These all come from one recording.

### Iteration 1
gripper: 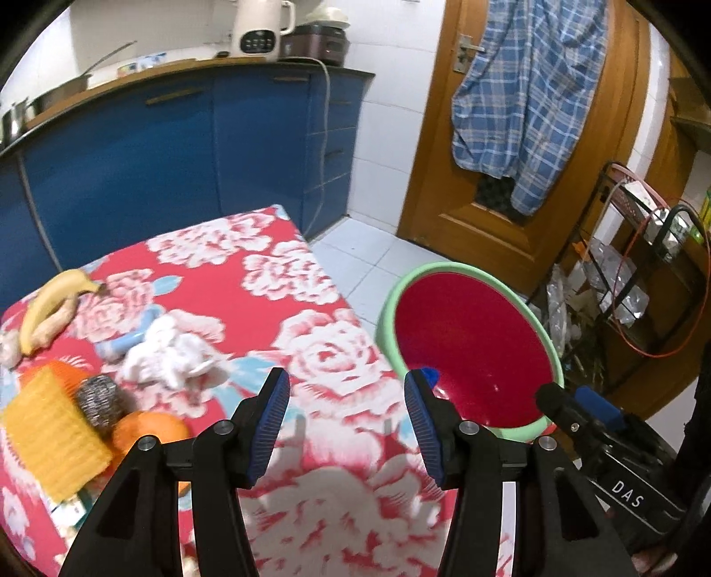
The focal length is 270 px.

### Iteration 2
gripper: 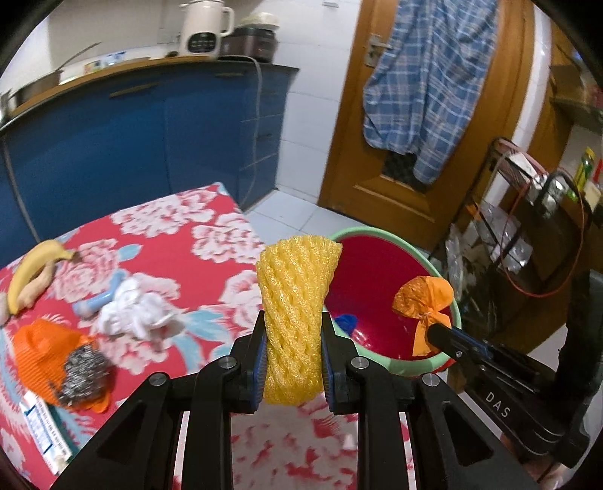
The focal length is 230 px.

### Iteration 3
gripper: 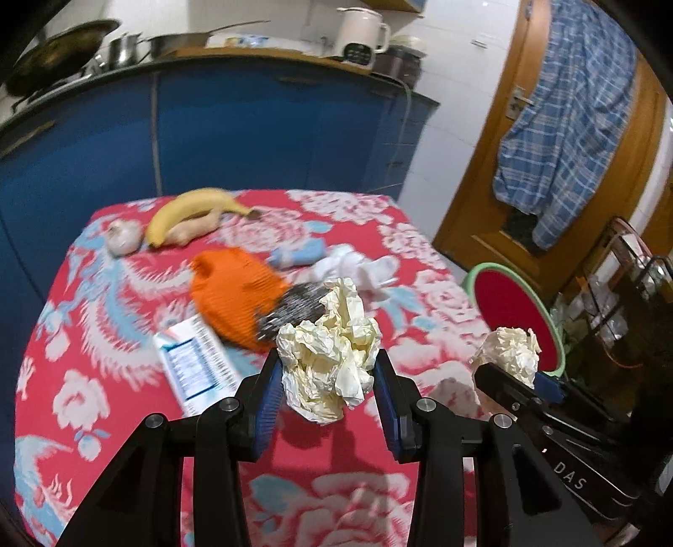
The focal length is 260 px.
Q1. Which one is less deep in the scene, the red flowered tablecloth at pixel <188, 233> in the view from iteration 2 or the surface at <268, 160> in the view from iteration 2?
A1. the red flowered tablecloth at pixel <188, 233> in the view from iteration 2


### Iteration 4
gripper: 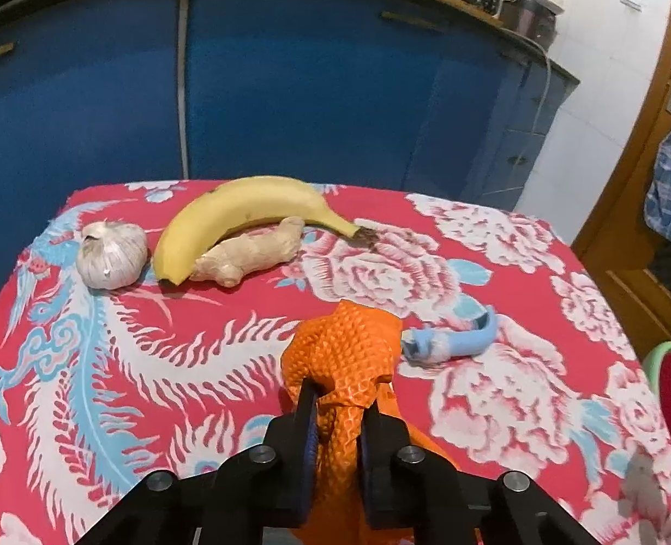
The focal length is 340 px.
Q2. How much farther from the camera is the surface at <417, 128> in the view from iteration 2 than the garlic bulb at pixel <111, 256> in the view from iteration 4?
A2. 61.1 centimeters

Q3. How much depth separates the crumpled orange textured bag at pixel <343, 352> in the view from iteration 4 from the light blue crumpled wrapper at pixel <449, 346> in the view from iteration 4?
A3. approximately 6.7 centimeters

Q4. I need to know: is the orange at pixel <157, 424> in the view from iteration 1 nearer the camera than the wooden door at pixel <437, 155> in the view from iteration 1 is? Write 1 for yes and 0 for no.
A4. 1

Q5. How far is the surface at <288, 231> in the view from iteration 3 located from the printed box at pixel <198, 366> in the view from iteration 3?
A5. approximately 22.1 centimeters

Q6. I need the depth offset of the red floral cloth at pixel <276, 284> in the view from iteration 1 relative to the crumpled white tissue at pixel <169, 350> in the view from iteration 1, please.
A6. approximately 11.6 centimeters

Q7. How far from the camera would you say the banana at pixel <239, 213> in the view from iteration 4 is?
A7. approximately 23.8 centimeters

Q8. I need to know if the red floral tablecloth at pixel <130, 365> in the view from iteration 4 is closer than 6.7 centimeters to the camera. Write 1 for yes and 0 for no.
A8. 0

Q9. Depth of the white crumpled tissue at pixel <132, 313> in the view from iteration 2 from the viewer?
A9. approximately 15.5 centimeters

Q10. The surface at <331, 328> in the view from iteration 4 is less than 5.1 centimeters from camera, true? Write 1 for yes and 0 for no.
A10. 0

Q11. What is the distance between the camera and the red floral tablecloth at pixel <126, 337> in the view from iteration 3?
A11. approximately 18.6 centimeters

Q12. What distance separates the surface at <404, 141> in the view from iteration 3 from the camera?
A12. approximately 106.5 centimeters

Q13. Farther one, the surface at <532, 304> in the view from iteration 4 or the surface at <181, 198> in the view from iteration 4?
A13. the surface at <181, 198> in the view from iteration 4

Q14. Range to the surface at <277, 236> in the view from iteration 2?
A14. approximately 115.8 centimeters

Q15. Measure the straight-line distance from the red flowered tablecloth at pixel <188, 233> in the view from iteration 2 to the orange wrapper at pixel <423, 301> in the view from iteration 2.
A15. approximately 28.9 centimeters

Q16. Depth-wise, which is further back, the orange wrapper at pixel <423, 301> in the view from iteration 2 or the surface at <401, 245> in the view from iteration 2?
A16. the surface at <401, 245> in the view from iteration 2

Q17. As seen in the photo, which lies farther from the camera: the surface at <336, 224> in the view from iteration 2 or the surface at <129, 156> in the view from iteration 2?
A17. the surface at <336, 224> in the view from iteration 2

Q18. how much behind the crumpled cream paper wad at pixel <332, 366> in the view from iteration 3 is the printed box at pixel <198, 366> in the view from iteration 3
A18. approximately 6.7 centimeters

